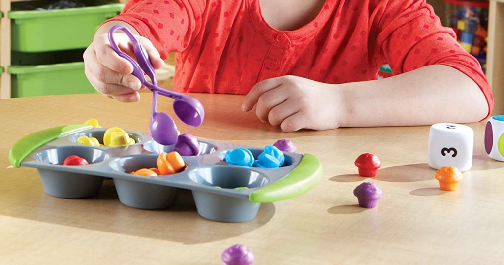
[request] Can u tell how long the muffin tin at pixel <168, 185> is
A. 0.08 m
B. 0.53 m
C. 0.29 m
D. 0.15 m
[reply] C. 0.29 m
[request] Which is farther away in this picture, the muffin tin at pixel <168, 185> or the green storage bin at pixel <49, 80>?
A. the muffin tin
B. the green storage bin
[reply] B. the green storage bin
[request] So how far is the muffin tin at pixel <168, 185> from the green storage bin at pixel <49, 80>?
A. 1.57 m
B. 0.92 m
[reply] A. 1.57 m
